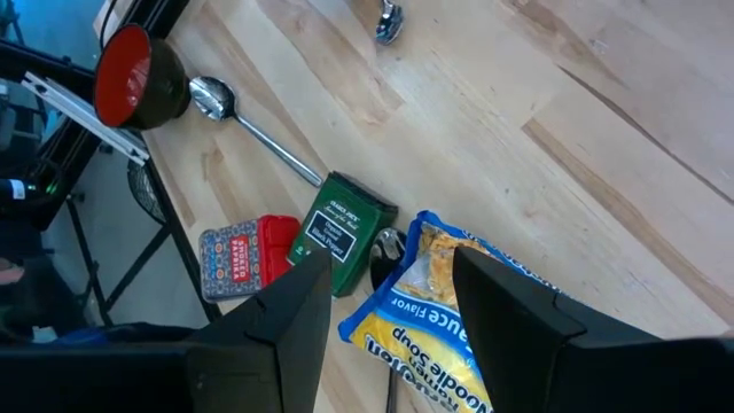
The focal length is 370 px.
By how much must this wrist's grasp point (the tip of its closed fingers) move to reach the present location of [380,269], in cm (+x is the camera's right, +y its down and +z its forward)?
(0.1, 3.0, 16.8)

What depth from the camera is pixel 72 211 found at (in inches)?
93.60

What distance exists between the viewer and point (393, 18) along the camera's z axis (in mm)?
299

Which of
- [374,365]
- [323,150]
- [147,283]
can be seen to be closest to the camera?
[374,365]

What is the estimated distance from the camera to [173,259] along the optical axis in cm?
178.2

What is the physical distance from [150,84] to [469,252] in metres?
0.394

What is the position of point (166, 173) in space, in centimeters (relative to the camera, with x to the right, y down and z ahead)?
(-24.0, -3.7, 45.1)

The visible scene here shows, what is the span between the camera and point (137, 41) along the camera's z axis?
41.2 centimetres

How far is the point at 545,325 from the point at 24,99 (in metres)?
3.616

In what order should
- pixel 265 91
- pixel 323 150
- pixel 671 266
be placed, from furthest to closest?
pixel 265 91 > pixel 323 150 > pixel 671 266

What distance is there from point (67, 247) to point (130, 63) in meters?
2.562

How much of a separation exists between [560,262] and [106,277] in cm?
245.6

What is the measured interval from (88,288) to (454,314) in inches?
102.24

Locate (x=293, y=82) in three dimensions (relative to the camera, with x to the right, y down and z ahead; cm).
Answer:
(-7.0, -11.8, 36.1)

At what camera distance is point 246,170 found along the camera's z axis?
15.03 inches

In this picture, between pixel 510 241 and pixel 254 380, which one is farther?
pixel 510 241

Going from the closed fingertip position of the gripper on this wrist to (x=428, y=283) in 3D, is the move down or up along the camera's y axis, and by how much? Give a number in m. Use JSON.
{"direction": "down", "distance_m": 0.030}

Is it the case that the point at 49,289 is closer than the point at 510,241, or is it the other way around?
the point at 510,241

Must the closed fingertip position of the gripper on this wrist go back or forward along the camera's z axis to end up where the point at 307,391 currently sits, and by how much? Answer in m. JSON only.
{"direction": "back", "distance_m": 0.031}

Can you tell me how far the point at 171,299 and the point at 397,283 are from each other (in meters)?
1.838

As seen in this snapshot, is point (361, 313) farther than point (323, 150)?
No

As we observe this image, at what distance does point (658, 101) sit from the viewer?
21.5 centimetres

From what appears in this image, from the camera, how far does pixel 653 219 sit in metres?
0.212

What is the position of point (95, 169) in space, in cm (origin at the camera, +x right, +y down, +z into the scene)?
(-165.3, -21.3, 227.3)

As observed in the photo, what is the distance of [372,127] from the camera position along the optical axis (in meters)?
0.311

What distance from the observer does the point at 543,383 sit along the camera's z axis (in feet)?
0.209

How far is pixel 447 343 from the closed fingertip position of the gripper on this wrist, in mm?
122
